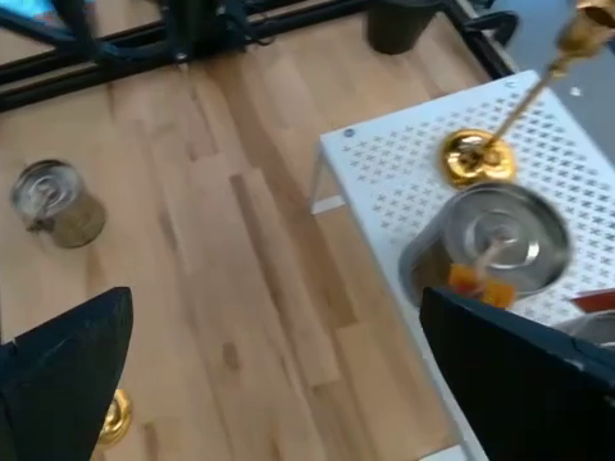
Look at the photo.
Prompt: lateral delta fingertips to the squat silver cylinder at pixel (60, 210)
Response: To line the gripper up with the squat silver cylinder at pixel (60, 210), it needs to move 21.7 cm left.

Prompt: Depth to the squat silver cylinder at pixel (60, 210), please.
Response: The estimated depth of the squat silver cylinder at pixel (60, 210) from the camera is 45.7 cm.

